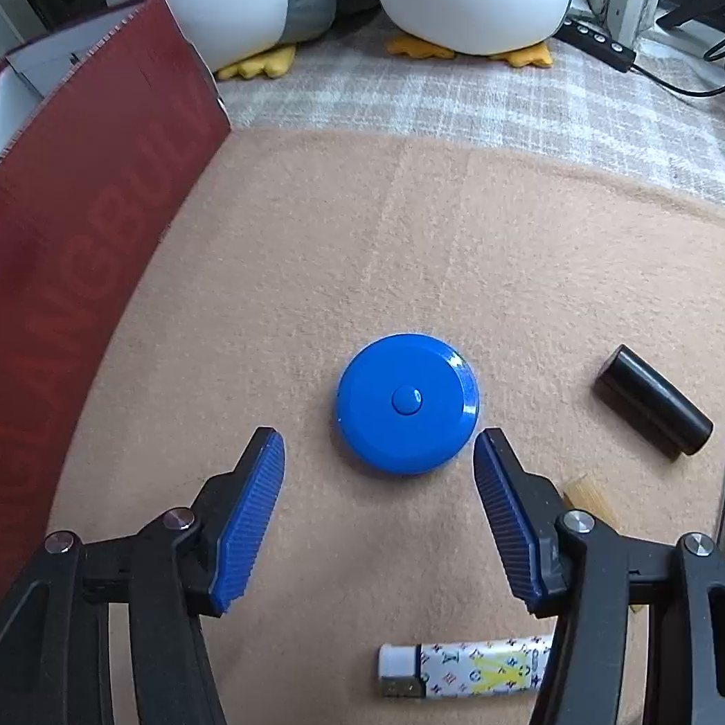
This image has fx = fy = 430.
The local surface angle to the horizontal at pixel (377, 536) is 0 degrees.
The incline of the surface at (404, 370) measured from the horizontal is 1 degree.
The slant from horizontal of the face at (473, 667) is 5 degrees.
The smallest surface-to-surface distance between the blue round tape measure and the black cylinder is 0.048 meters.
